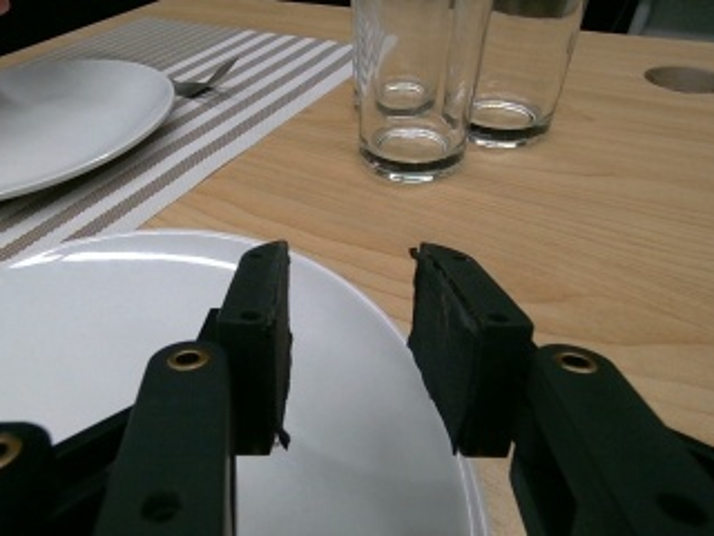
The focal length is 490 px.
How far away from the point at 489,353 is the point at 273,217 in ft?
0.57

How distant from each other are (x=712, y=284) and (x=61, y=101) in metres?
0.40

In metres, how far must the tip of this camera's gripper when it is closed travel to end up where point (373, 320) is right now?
0.04

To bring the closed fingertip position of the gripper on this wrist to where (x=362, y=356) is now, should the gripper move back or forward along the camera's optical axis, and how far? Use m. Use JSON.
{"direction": "forward", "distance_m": 0.037}

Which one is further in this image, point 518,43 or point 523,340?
point 518,43

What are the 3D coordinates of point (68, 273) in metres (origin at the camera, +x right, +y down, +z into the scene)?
(-0.110, 0.002, 0.175)

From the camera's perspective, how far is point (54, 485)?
0.182 feet

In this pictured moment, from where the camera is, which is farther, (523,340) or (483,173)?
(483,173)

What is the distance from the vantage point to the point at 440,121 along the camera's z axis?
0.23 metres

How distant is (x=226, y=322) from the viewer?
7.3cm

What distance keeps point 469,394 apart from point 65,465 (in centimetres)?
5.9

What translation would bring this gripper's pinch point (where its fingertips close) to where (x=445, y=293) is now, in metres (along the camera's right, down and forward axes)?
(0.017, -0.002, -0.024)

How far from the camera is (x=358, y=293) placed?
0.16m

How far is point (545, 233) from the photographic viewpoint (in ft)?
0.73

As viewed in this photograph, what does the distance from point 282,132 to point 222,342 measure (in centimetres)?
24.7

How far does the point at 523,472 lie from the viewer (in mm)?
74

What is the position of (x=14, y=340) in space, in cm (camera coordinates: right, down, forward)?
(-12.2, 2.6, 16.2)

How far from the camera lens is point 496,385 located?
7.7 cm

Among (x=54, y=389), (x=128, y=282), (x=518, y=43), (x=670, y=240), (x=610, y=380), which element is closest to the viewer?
(x=610, y=380)

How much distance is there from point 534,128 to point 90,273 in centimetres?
23.6

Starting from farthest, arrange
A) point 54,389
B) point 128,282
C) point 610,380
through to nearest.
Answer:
point 128,282 → point 54,389 → point 610,380

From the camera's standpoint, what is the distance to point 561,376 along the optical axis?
68 mm

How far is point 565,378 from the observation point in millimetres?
68

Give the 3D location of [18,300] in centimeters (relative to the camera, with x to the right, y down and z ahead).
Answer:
(-12.4, 1.2, 16.7)

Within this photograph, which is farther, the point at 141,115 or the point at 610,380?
the point at 141,115

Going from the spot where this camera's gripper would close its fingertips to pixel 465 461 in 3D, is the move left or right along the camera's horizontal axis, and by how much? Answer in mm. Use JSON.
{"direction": "right", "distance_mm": 27}

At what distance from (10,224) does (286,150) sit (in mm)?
152
